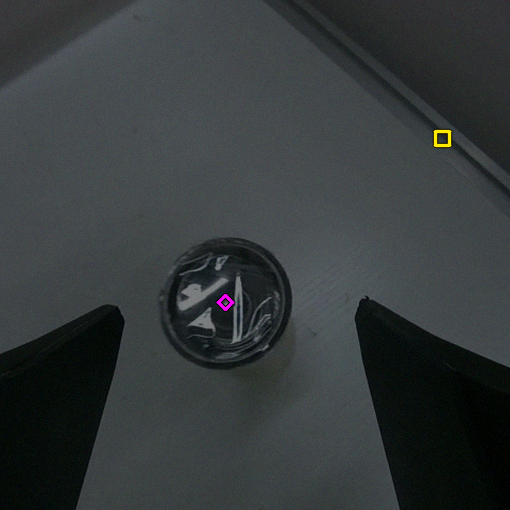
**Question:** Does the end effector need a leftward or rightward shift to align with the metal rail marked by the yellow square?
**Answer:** right

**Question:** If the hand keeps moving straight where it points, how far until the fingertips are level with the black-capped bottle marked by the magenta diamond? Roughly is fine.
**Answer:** around 3 centimetres

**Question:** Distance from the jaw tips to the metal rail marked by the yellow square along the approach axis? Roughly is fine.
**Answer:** around 23 centimetres

